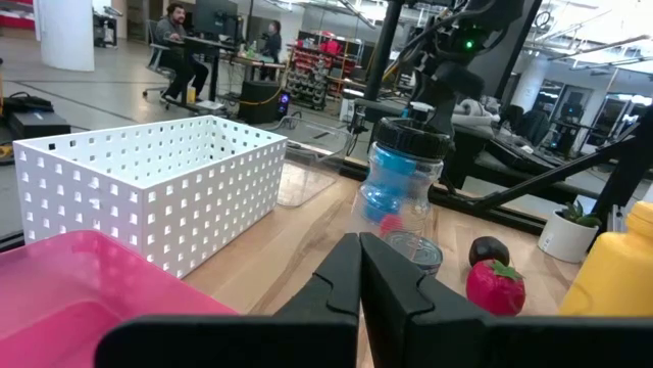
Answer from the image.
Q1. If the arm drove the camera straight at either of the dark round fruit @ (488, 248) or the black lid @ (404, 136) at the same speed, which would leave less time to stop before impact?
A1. The black lid.

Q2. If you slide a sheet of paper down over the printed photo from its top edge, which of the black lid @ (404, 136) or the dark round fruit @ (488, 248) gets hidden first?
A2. The black lid.

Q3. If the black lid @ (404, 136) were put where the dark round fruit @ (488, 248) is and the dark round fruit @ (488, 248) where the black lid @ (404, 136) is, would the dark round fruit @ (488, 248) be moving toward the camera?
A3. Yes.

